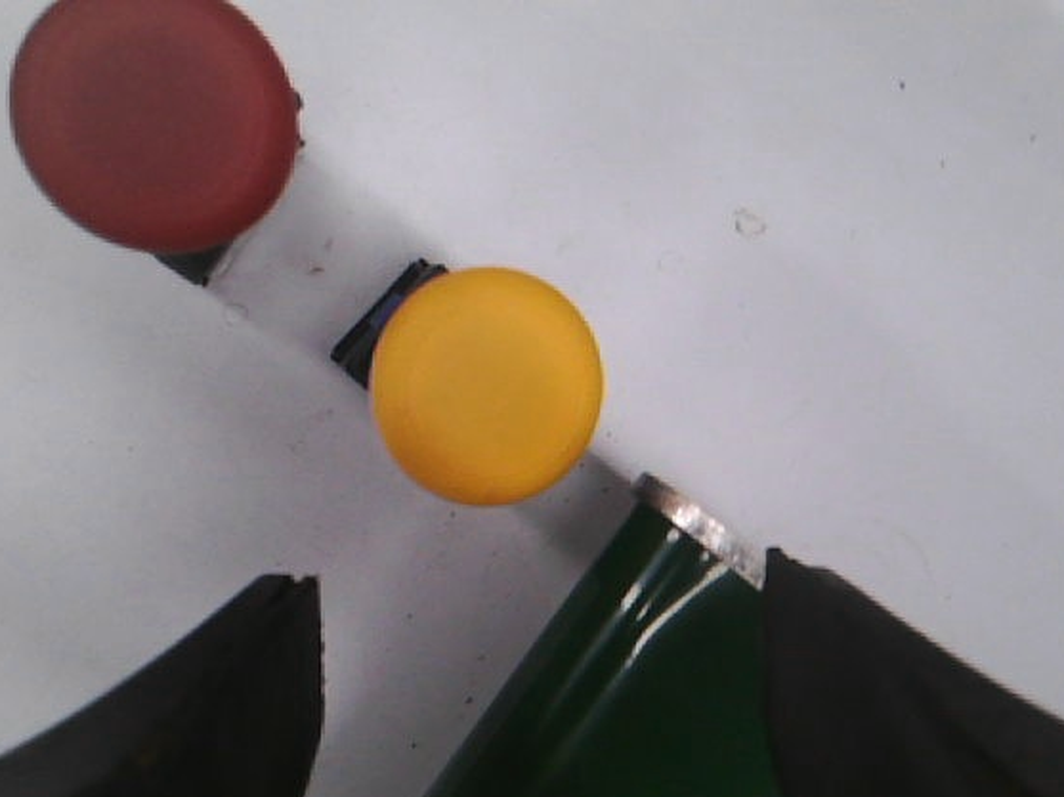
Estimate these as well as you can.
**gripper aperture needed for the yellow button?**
3.8 centimeters

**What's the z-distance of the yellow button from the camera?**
15.2 centimeters

